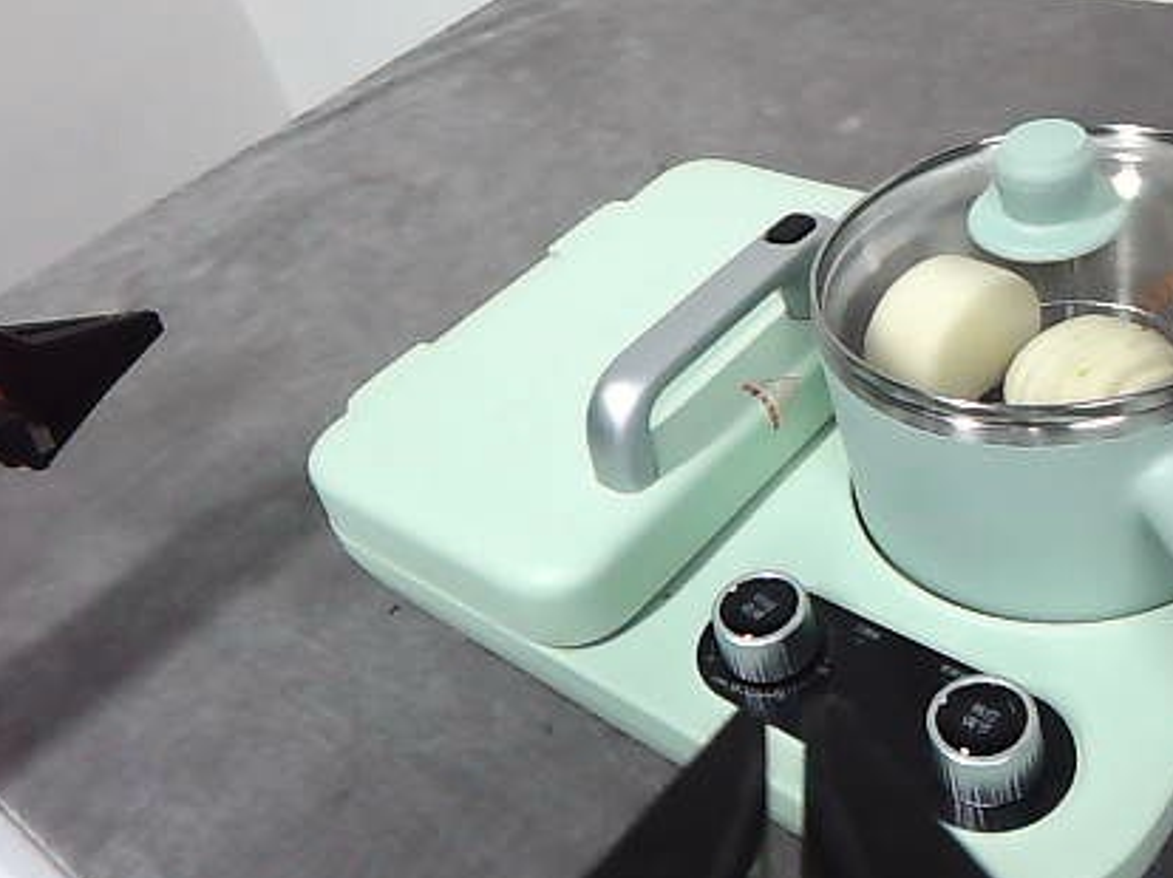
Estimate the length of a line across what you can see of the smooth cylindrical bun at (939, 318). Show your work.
Actual size ≈ 4.8 cm
Edges: (887, 292), (1011, 354)
Size in the image = √((1011 - 887)² + (354 - 292)²) = 139 px
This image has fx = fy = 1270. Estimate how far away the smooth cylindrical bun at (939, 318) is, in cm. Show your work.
Distance = focal length · actual size / size in the image = 1270 · 4.8 / 139 = 43.9 cm
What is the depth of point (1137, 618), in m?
0.410
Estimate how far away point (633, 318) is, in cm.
53.1
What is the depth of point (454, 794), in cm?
48.1
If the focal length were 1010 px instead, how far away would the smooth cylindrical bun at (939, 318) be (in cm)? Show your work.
Distance = focal length · actual size / size in the image = 1010 · 4.8 / 139 = 34.9 cm
